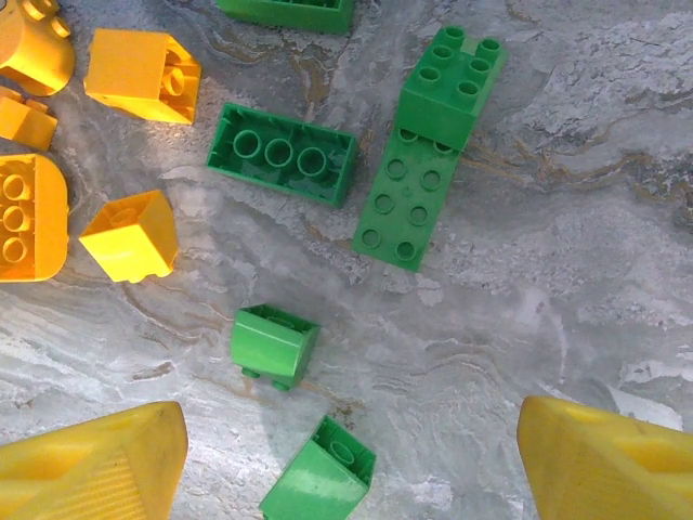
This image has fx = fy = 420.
> Filling the blank in 'the small green plastic brick at [323, 484] is to the ___ of the yellow brick at [143, 75]', which word makes it true, left or right?
Right
> Suppose a light puff of air blows the yellow brick at [143, 75] slightly toward the camera's right. Do the yellow brick at [143, 75] and the small green plastic brick at [323, 484] end up closer together or further apart?
Closer together
> If you swept your eyes up from the bottom edge of the picture, which of the small green block at [311, 15] or the small green plastic brick at [323, 484] would you come to first?
The small green plastic brick
> Ranked by vertical place in the image, with rank 1 nearest the top edge, which of the yellow brick at [143, 75] or the small green plastic brick at [323, 484] has the higher-numbered rank?
The small green plastic brick
